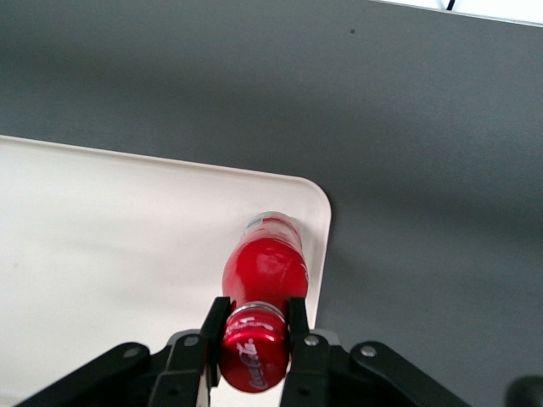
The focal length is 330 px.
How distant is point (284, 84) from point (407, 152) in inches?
5.33

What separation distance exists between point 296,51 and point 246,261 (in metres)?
0.230

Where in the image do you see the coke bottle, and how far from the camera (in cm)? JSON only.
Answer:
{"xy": [265, 272], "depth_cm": 16.7}

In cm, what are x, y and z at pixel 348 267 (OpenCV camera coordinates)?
(7.0, 6.1, 31.3)

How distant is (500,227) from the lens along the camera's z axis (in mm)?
308

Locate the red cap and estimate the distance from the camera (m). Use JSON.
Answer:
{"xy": [253, 359], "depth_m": 0.121}

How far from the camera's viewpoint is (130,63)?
12.70 inches

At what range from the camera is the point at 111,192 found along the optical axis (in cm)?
32.2

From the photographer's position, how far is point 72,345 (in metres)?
0.322

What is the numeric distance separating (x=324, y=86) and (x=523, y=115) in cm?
19.2

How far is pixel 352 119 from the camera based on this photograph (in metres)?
0.314

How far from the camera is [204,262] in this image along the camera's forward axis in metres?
0.318

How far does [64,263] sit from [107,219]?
0.205ft

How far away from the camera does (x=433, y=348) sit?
309 mm

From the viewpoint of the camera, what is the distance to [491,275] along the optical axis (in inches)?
12.11

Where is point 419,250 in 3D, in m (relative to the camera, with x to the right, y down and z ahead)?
(0.137, 0.044, 0.310)
